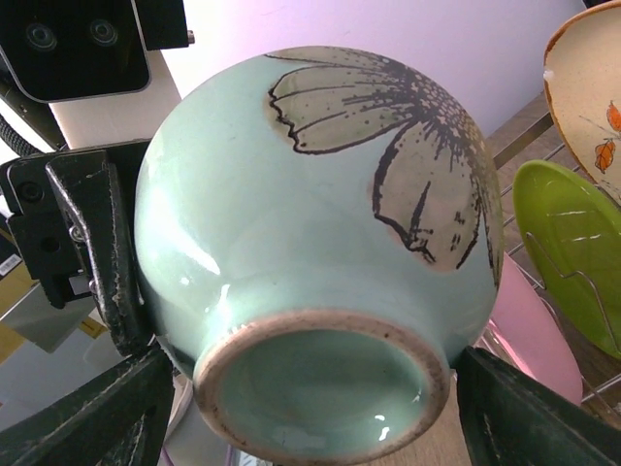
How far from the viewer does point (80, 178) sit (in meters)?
0.120

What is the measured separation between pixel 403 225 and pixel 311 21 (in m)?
0.678

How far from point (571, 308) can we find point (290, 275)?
1.028 feet

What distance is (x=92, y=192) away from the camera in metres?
0.115

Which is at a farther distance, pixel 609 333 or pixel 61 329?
pixel 61 329

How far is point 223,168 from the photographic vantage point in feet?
0.260

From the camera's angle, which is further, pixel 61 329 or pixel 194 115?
pixel 61 329

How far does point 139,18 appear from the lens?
0.131 metres

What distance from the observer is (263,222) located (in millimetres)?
74

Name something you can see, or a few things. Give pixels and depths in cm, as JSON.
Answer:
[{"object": "bowl", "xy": [320, 234], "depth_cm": 7.3}, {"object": "cream floral plate", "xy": [587, 87], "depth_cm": 28.4}]

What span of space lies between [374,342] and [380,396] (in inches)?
0.68

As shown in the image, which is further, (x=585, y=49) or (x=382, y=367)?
(x=585, y=49)

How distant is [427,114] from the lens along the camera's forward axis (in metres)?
0.090

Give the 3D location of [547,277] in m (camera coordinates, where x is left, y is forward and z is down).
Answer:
(-0.202, 0.317, 0.037)

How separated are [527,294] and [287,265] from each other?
0.172 metres

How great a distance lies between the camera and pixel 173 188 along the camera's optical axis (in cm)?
8.2

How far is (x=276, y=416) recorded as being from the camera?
0.089m

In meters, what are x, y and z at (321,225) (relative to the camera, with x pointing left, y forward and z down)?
(-0.003, 0.074, -0.001)
